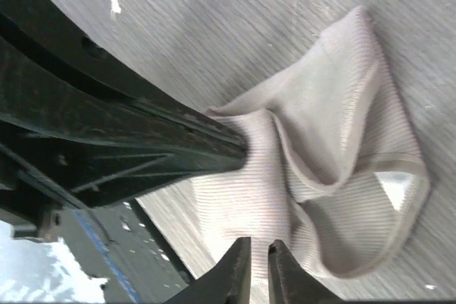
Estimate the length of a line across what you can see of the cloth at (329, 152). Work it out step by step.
Actual size ≈ 11.7 cm
Endpoints: (197, 203), (409, 122)
Size in the image = sqrt((409 - 197)^2 + (203 - 122)^2) = 227 px
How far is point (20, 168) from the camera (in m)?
0.13
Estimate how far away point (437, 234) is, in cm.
16.6
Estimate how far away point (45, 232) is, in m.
0.16
